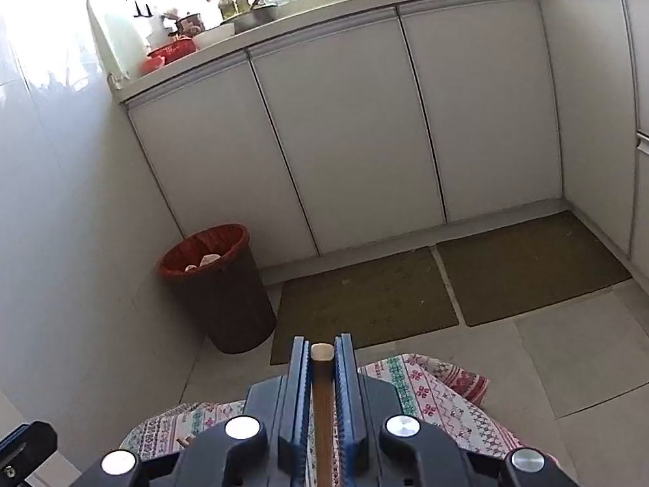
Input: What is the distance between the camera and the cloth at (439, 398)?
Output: approximately 47.4 cm
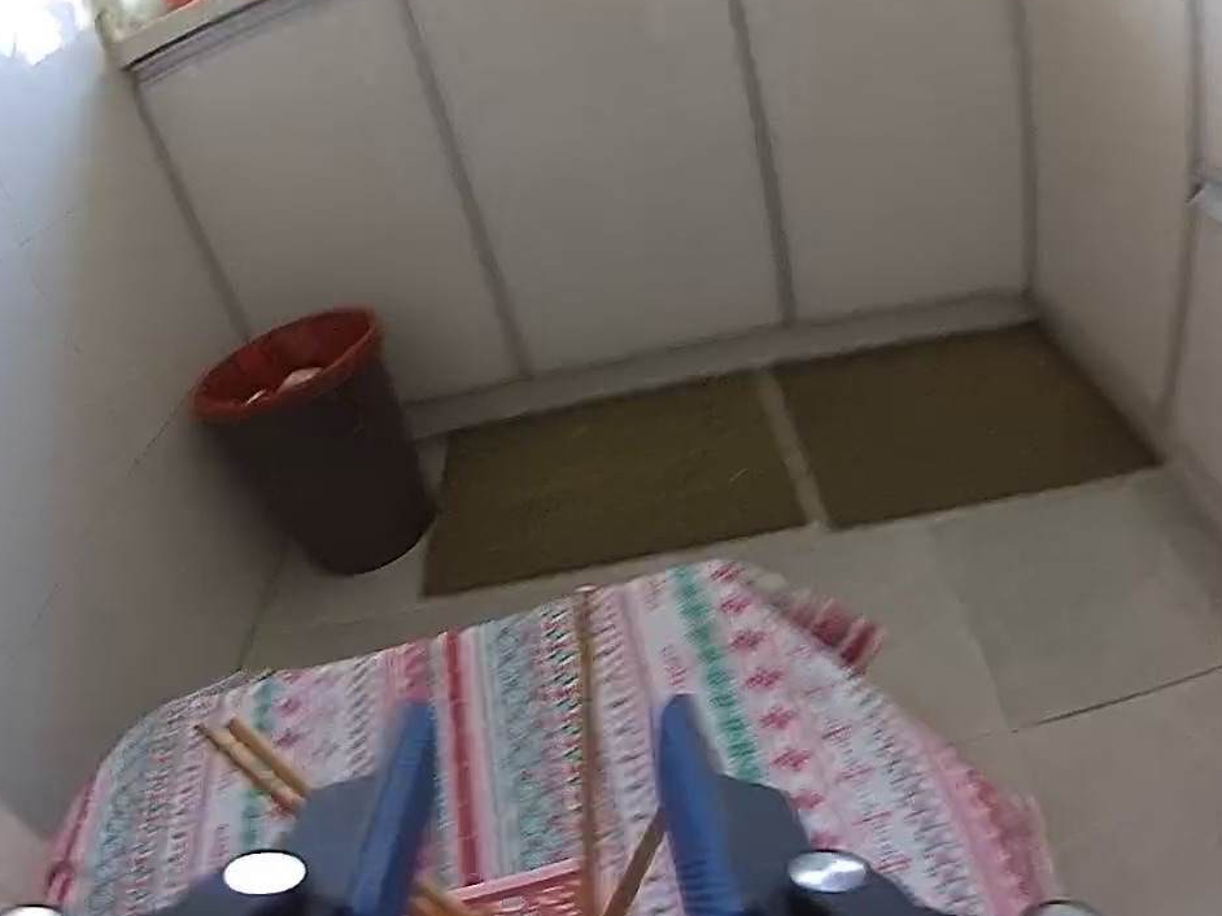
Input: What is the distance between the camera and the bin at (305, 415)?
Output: approximately 91.1 cm
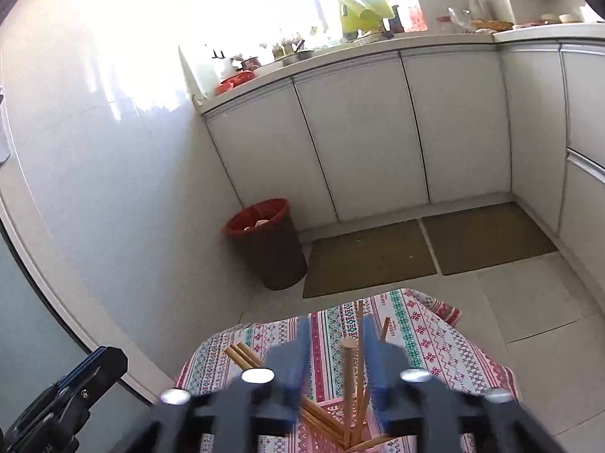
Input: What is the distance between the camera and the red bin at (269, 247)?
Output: approximately 96.0 cm
